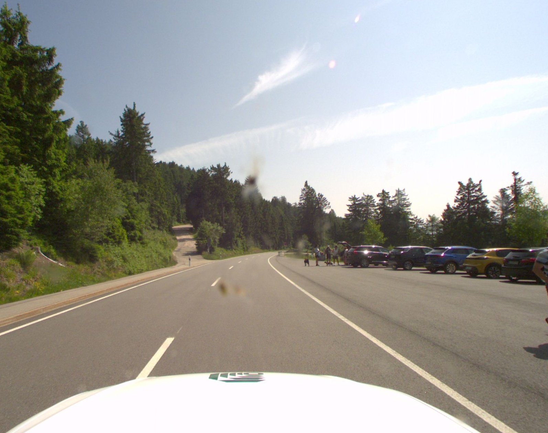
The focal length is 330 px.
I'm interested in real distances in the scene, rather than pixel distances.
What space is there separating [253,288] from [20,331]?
779cm

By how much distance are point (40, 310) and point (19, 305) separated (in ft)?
6.39

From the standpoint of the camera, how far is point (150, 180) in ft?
216

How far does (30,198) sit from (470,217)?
299ft

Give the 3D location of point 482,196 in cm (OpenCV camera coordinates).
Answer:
(4876, -427, 8740)

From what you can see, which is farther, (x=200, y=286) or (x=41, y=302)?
(x=200, y=286)

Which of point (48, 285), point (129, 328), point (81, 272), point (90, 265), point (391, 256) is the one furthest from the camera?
point (391, 256)

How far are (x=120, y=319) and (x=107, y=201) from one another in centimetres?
1479

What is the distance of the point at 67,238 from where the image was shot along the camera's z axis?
1847cm

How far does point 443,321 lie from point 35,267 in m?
14.6

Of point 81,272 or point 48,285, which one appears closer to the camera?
point 48,285

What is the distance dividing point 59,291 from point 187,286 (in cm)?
518

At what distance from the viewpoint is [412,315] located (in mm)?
7438

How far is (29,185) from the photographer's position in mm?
15913

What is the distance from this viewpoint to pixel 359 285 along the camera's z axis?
13.2 m

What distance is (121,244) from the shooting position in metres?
26.1

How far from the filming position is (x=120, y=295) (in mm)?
10758

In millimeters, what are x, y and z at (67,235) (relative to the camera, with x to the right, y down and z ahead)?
(-12054, 1087, 17983)

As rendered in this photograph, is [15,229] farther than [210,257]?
No

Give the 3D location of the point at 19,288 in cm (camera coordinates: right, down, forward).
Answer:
(-914, 252, 1071)

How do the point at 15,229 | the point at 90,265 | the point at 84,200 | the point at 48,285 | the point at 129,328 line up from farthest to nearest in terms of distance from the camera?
the point at 84,200 > the point at 90,265 > the point at 15,229 > the point at 48,285 > the point at 129,328

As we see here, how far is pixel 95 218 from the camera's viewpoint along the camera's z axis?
801 inches

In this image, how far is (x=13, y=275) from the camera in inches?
438
